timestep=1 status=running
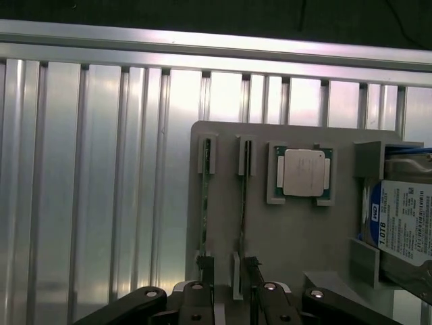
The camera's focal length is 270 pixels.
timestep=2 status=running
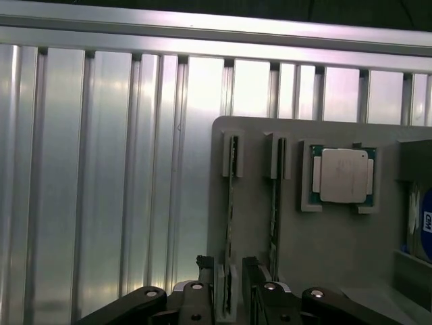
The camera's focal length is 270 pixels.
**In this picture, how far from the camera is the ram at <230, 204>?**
Around 20.1 centimeters.

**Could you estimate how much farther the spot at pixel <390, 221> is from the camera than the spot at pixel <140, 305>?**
Around 13.4 centimeters.

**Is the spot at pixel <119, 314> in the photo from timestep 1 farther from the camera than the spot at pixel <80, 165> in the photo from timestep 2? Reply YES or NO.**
NO.

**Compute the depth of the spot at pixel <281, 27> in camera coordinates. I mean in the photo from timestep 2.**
Around 23.1 centimeters.

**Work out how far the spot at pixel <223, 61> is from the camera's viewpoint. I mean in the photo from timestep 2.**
Around 23.0 centimeters.

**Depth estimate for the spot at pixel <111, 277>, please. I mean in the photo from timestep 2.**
Around 22.7 centimeters.

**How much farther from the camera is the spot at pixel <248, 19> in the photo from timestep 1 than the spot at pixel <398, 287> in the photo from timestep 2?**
90.2 centimeters.

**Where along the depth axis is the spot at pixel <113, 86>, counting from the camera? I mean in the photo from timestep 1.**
Around 26.0 centimeters.

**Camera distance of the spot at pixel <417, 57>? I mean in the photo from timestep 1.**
Around 26.9 centimeters.

